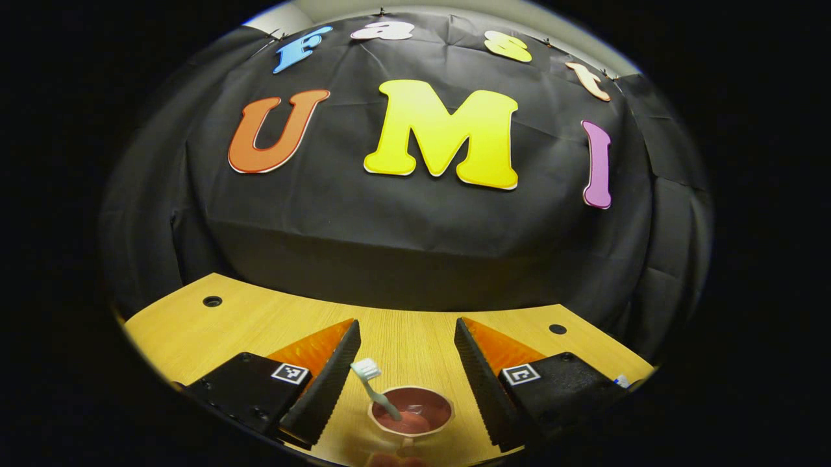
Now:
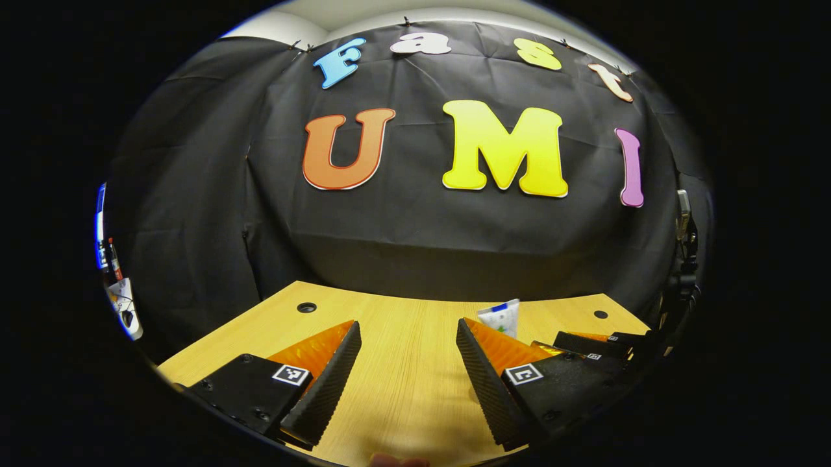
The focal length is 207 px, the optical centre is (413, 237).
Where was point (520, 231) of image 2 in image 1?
[453, 226]
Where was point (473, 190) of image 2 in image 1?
[399, 175]
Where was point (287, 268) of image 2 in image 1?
[208, 259]
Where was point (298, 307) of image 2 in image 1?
[205, 301]
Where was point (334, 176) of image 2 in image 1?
[253, 159]
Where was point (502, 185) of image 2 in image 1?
[435, 171]
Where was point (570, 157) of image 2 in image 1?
[523, 145]
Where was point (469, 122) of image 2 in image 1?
[404, 101]
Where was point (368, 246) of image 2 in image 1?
[275, 237]
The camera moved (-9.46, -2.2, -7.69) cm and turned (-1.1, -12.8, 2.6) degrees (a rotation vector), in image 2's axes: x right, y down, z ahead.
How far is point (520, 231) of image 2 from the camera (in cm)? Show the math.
Match in image 1: (453, 226)
Lens distortion: too large to triangulate
Estimated depth ≈ 47.1 cm
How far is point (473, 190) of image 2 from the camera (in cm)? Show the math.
Match in image 1: (399, 175)
Lens distortion: too large to triangulate
Estimated depth ≈ 48.2 cm
